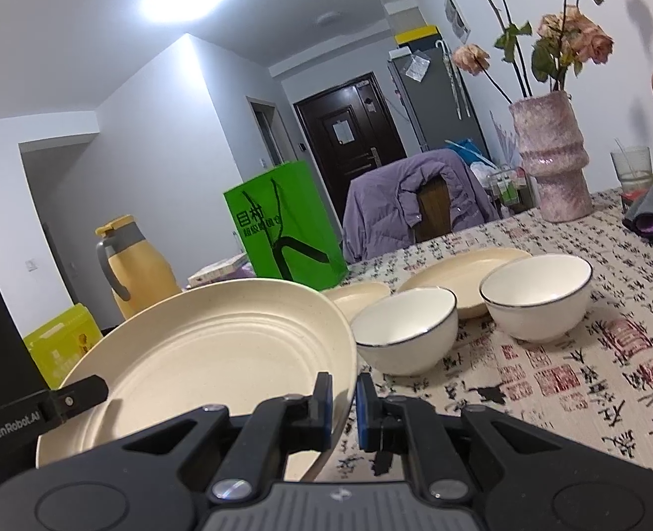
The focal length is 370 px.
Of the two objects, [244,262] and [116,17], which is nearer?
[244,262]

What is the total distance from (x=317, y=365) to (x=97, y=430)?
0.14m

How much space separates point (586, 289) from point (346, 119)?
16.389ft

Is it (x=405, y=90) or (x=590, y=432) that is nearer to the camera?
(x=590, y=432)

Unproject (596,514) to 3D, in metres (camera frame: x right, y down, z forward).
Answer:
(0.042, 0.038, 0.035)

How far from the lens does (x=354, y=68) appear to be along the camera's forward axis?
14.956 ft

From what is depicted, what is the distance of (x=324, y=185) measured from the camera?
5.13 metres

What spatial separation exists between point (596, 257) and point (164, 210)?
3.44m

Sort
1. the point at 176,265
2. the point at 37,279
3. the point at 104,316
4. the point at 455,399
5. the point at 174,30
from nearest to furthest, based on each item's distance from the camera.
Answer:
the point at 455,399, the point at 37,279, the point at 174,30, the point at 176,265, the point at 104,316

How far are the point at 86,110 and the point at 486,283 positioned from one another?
4232 millimetres

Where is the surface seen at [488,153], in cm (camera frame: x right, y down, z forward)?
(137.1, -97.9, 284.1)

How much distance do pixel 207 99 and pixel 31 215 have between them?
1.79 m

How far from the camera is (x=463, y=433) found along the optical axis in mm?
76

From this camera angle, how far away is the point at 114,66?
2617 mm

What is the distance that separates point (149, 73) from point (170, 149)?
84.3 centimetres

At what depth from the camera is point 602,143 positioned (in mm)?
874

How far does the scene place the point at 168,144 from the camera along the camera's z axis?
9.977 ft

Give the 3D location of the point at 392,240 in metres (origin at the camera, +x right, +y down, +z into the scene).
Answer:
(0.243, -0.092, 1.356)

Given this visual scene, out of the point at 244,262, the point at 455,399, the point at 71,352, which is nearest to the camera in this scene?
the point at 455,399

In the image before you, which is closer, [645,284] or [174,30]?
[645,284]

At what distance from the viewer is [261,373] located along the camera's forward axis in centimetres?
18.4

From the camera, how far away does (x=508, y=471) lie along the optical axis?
0.171 ft

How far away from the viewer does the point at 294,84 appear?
15.761 ft
